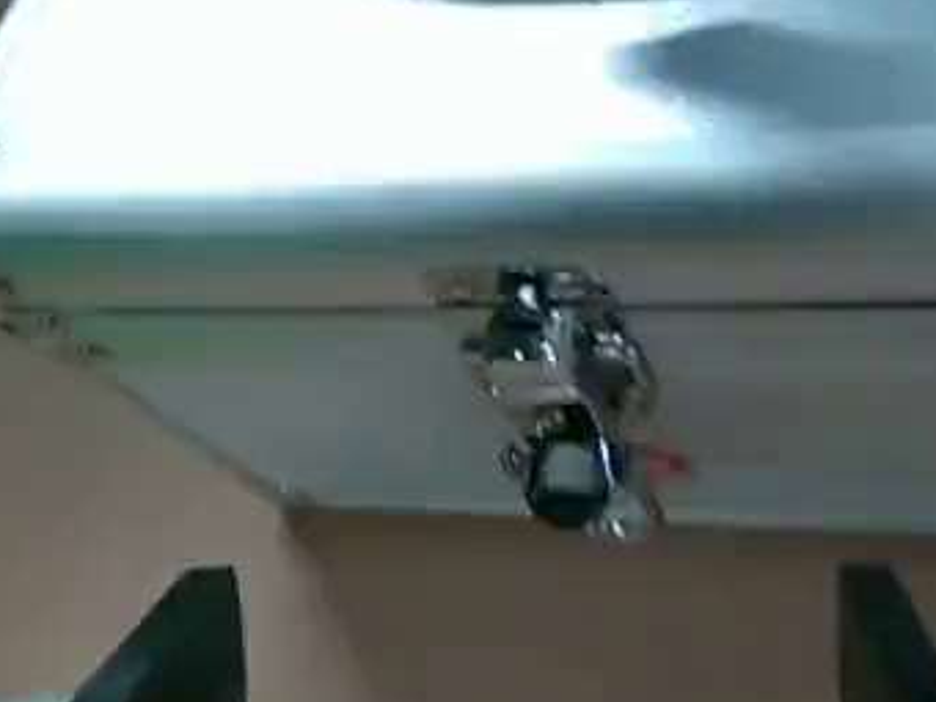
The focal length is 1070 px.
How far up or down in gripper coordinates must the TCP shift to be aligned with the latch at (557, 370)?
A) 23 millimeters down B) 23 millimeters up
B)
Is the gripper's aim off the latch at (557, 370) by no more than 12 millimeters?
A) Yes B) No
B)
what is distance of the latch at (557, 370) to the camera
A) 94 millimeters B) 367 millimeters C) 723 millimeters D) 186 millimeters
D)
